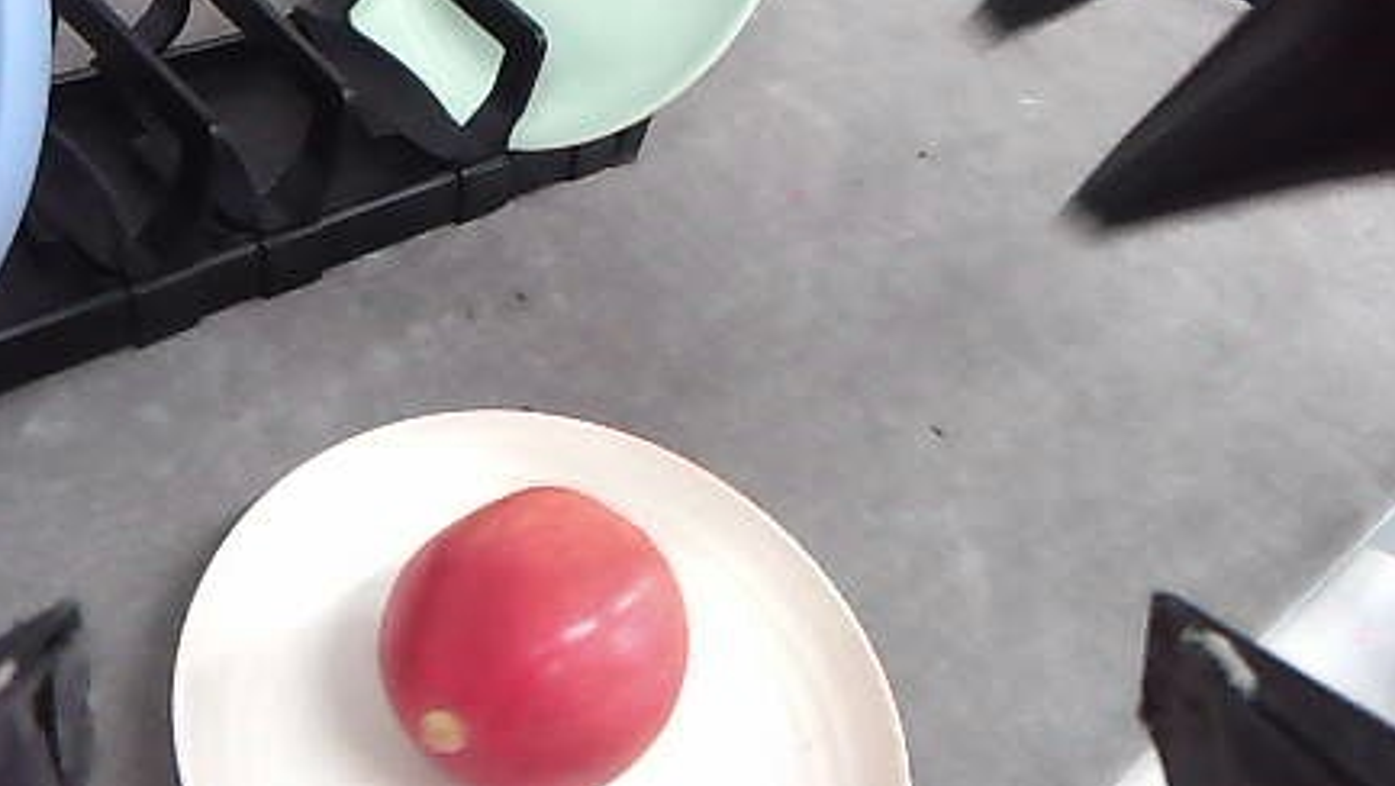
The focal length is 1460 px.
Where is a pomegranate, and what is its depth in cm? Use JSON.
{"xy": [533, 632], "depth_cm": 35.6}
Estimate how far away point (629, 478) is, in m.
0.475
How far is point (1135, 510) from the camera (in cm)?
56.8
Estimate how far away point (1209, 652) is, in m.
0.114
